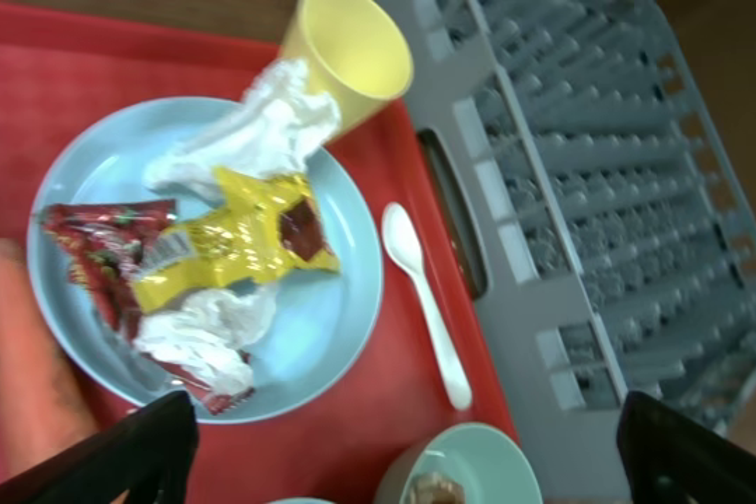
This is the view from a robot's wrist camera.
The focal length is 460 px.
Question: If you read the photo like a line of Hebrew text, does the yellow wrapper come after or before the middle?
Answer: after

Question: To back off from the barcode, should the gripper head left or right in the camera's view?
Answer: right

